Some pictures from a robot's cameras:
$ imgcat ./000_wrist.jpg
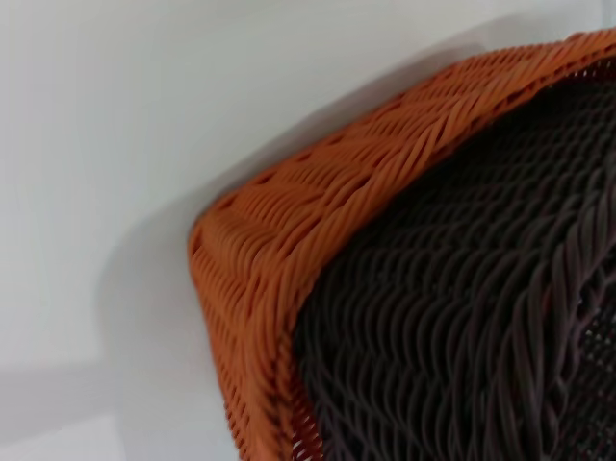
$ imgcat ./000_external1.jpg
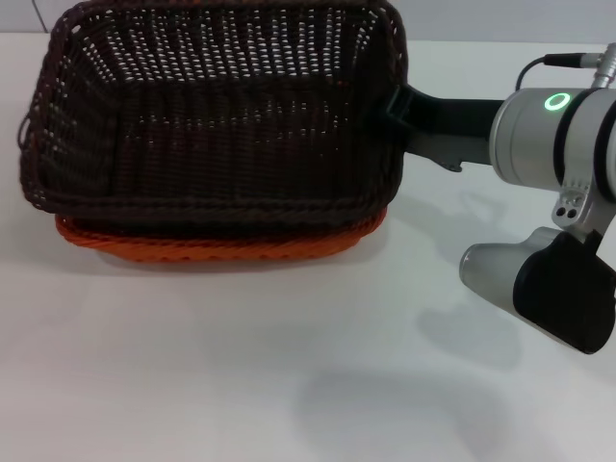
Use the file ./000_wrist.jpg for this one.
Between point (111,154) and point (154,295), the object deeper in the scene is point (154,295).
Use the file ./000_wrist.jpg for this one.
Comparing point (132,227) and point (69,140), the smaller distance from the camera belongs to point (69,140).
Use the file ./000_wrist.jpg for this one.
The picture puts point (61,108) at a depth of 21.0 cm.
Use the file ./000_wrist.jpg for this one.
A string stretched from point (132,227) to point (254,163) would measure 6.7 cm.
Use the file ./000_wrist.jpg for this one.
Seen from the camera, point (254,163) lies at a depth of 28.4 cm.
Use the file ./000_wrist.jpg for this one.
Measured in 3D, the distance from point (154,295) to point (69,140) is 8.7 cm.
